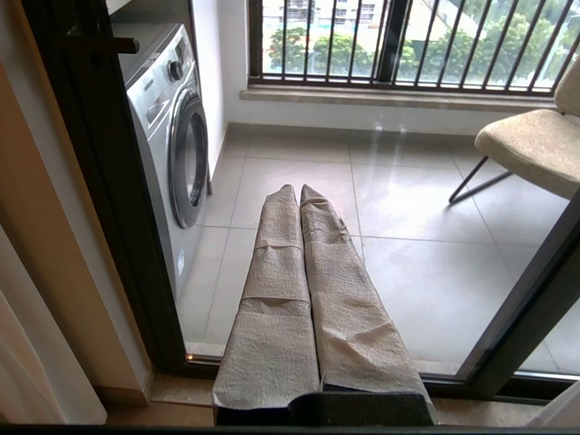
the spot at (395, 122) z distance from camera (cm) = 219.1
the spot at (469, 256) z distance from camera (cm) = 166.7
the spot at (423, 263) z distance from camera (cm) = 163.2
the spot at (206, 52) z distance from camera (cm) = 162.1
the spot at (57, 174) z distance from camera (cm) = 63.4
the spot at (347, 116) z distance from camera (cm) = 217.6
